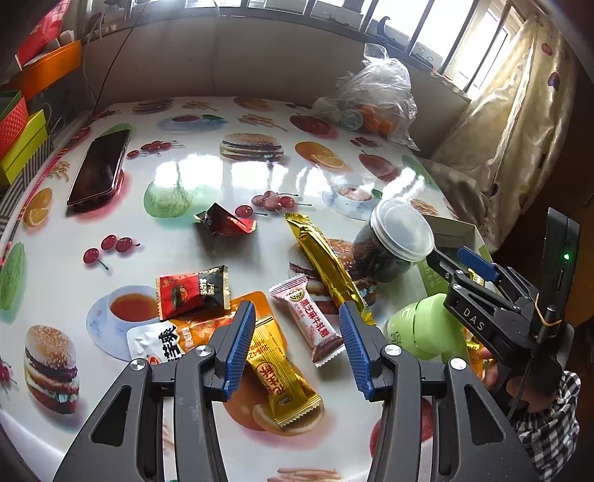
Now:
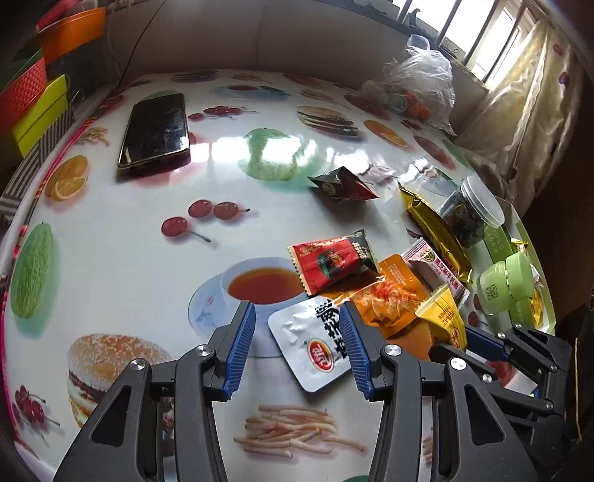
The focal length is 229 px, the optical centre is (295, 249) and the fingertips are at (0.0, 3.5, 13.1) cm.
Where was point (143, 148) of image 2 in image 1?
[86, 186]
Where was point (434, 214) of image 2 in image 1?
[321, 248]
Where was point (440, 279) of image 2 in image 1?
[302, 322]
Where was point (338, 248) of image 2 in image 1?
[187, 283]
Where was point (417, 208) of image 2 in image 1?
[304, 241]
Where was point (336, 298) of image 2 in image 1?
[179, 325]
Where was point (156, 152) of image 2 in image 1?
[92, 192]
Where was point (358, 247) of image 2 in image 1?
[203, 283]
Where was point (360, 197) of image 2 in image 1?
[232, 233]
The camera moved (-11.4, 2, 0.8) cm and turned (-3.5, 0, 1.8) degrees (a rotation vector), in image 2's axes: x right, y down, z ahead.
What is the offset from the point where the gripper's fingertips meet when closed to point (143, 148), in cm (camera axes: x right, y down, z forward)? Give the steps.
Match in image 1: (86, 186)
Lens distortion: too large to triangulate
Depth by eye ≈ 17.1 cm
Right of the camera ≈ -14.8 cm
Down from the camera ≈ -9.9 cm
Offset = (right, down, depth) - fingertips = (-14.8, -9.9, 17.1) - (0.0, 3.5, 13.1) = (-14.8, -13.4, 4.0) cm
Between the fingers? no
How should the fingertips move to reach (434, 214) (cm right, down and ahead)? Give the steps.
Match in image 1: (321, 248)
Lens distortion: too large to triangulate
Depth by eye ≈ 19.3 cm
Right of the camera ≈ 13.6 cm
Down from the camera ≈ -3.4 cm
Offset = (right, down, depth) - fingertips = (13.6, -3.4, 19.3) - (0.0, 3.5, 13.1) = (13.6, -6.9, 6.2) cm
Between the fingers? no
